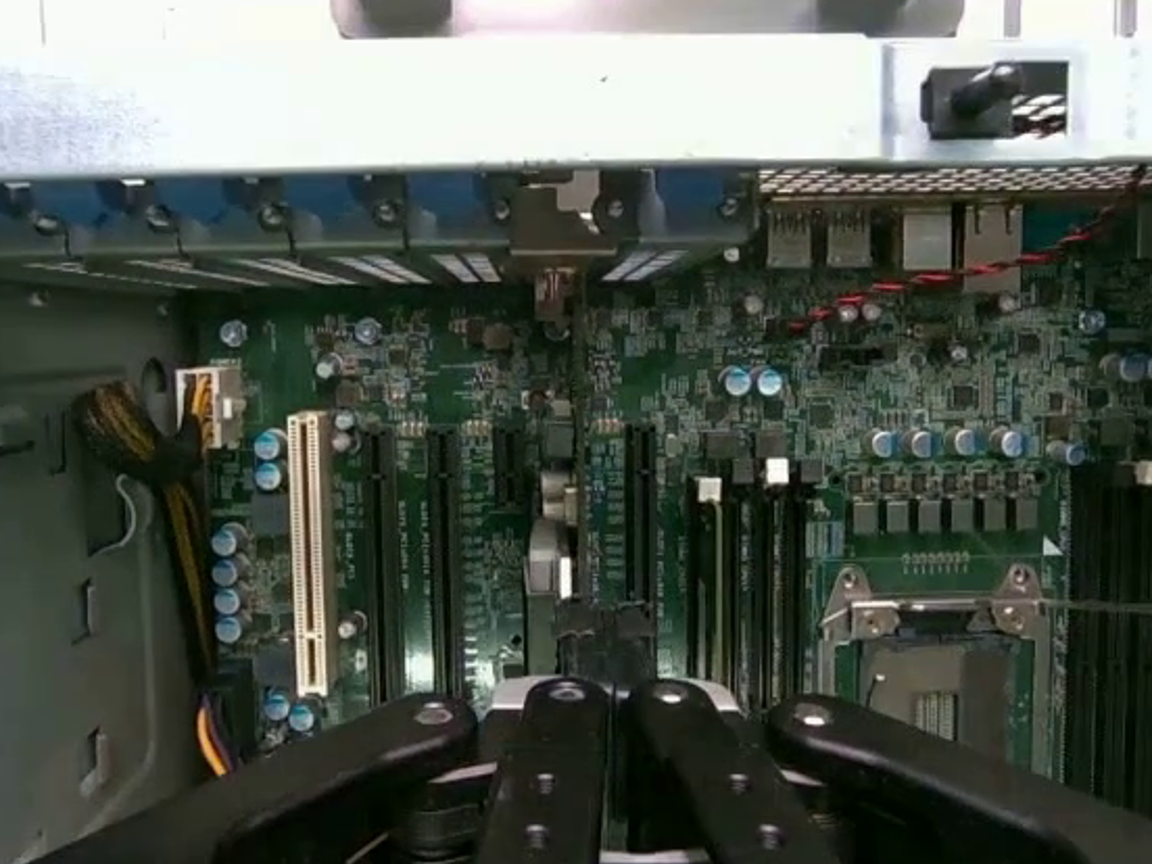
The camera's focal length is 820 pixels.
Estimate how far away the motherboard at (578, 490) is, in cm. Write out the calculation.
True size ≈ 27.7 cm
Opposite edges: (207, 480), (1074, 505)
Size in the image = √((1074 − 207)² + (505 − 480)²) = 867 px
Depth = focal length × true size ÷ size in the image = 820 × 27.7 ÷ 867 = 26.2 cm
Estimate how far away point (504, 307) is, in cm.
25.7
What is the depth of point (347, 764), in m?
0.091
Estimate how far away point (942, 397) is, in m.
0.260
